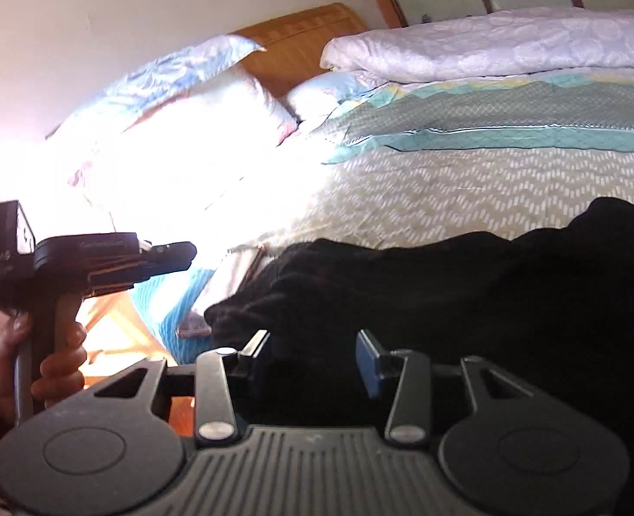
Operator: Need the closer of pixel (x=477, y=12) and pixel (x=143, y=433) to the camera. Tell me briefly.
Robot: Pixel (x=143, y=433) is nearer.
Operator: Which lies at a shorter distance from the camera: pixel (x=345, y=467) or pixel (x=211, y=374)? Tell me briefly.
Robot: Pretty sure it's pixel (x=345, y=467).
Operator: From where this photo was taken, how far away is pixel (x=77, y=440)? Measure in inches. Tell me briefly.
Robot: The depth is 1.7 inches.
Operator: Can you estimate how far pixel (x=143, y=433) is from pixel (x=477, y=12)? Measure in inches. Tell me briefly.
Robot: It comes to 92.9 inches.
